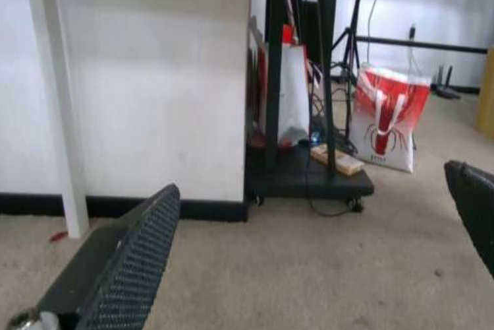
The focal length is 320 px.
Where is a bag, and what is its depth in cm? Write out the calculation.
Location: (392, 98)
Opposite edges: (354, 111), (416, 124)
Size in the image = √((416 − 354)² + (124 − 111)²) = 63 px
Real size ≈ 25.4 cm
Depth = focal length × real size / size in the image = 320 × 25.4 / 63 = 129.0 cm
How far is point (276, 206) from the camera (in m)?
1.036
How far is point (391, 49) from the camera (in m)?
2.949
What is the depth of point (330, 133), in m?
1.032
